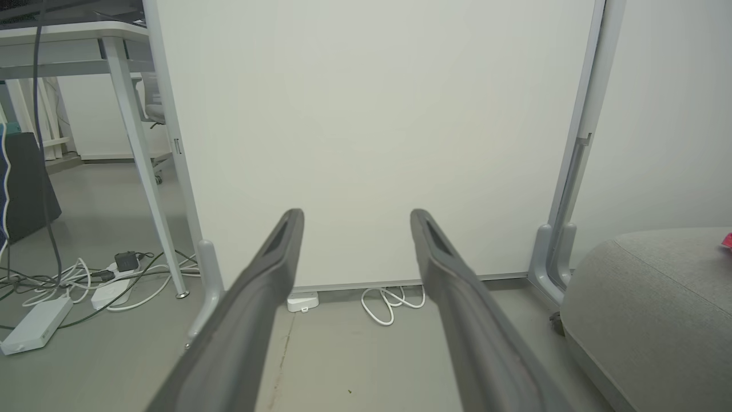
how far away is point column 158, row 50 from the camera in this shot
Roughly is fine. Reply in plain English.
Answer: It's 57 cm away.
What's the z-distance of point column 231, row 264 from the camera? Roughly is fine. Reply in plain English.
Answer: 77 cm.
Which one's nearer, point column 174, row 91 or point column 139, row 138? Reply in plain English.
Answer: Point column 174, row 91, by the look of it.
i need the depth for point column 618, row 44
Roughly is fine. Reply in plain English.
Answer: Roughly 65 cm from the viewpoint.
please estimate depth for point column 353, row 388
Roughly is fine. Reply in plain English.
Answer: Its depth is about 60 cm.
